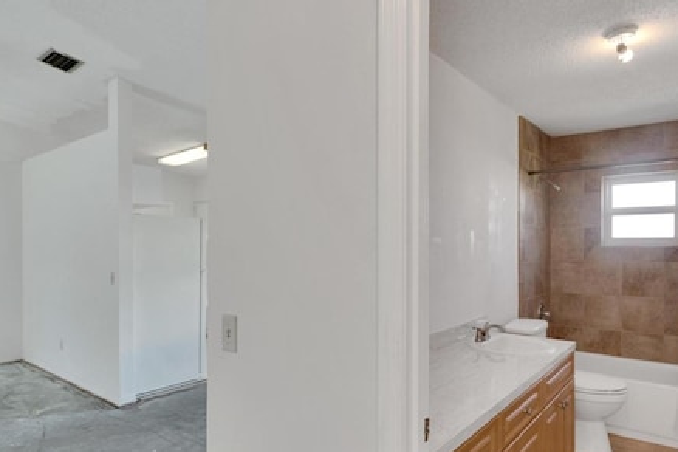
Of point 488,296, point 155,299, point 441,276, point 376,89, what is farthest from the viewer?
point 155,299

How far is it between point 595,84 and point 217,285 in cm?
260

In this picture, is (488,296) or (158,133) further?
(158,133)

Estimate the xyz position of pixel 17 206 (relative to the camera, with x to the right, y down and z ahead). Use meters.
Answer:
(-3.84, -0.23, 5.58)

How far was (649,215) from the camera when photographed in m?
3.54

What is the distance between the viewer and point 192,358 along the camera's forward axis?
4.50 metres

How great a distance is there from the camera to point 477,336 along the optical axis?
2.57m

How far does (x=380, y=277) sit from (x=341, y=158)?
0.31m

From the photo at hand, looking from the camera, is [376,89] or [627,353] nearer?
[376,89]

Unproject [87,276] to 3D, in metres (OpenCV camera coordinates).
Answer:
(-2.35, 0.48, 4.32)

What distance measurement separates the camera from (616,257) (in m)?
3.62

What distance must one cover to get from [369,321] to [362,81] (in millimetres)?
563

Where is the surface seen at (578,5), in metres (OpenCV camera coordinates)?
(1.02, -0.94, 1.82)

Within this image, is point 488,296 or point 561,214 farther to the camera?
point 561,214

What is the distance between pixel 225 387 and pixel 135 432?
2.39 metres

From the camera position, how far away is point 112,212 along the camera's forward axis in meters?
3.94

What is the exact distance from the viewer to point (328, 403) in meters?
1.10

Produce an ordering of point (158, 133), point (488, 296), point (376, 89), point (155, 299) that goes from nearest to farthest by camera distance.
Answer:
point (376, 89), point (488, 296), point (155, 299), point (158, 133)

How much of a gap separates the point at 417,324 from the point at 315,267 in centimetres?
30

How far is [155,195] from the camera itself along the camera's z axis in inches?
273

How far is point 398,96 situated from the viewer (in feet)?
3.21

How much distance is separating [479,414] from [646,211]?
3095 millimetres

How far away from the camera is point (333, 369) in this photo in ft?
3.59
